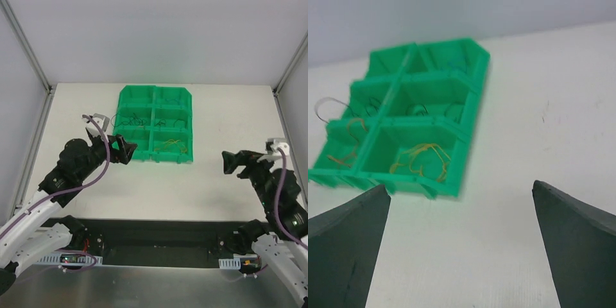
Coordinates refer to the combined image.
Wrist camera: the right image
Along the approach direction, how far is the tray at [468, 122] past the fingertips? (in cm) 27.0cm or so.
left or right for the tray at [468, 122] I'm going with right.
